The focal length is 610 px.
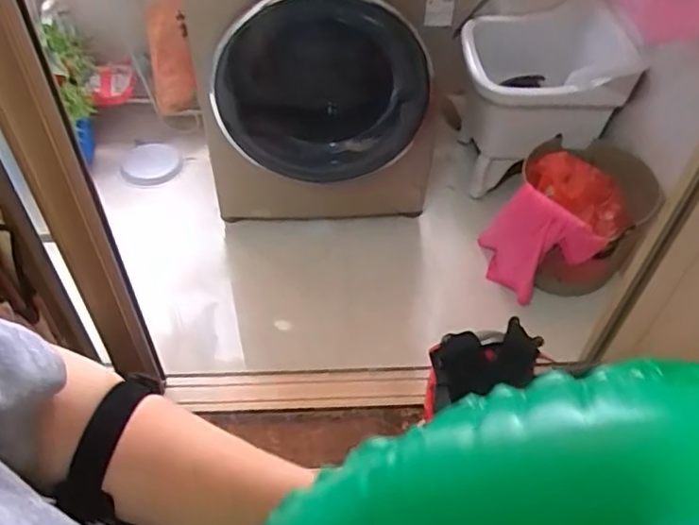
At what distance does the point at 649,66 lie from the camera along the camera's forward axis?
1.44m

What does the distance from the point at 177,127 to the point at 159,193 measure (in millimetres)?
247

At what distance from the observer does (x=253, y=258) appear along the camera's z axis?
2035mm

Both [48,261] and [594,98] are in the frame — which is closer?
[48,261]

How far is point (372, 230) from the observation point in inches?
76.14

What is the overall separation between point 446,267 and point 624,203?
646 millimetres

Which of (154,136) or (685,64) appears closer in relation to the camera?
(685,64)

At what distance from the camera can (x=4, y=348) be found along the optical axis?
32.3 centimetres

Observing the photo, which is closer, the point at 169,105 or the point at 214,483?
the point at 214,483

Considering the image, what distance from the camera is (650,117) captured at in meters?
1.57

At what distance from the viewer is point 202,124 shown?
2061 mm

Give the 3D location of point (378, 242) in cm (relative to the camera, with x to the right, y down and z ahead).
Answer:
(9.3, -6.6, 197.2)

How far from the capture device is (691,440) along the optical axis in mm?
216

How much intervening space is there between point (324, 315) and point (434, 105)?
2.726ft

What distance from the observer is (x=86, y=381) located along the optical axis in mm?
367

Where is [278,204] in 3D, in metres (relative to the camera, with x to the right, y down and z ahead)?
(-0.213, -0.174, 1.828)

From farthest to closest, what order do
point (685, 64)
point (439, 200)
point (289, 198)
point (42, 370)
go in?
point (439, 200)
point (289, 198)
point (685, 64)
point (42, 370)

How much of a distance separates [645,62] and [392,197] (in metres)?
0.72

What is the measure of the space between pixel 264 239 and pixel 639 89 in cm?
115.5

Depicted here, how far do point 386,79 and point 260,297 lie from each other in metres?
0.96

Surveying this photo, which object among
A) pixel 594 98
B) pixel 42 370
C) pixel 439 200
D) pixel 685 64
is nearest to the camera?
pixel 42 370

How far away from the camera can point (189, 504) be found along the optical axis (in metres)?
0.36

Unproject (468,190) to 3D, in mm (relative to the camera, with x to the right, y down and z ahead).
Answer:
(369, -225, 1900)
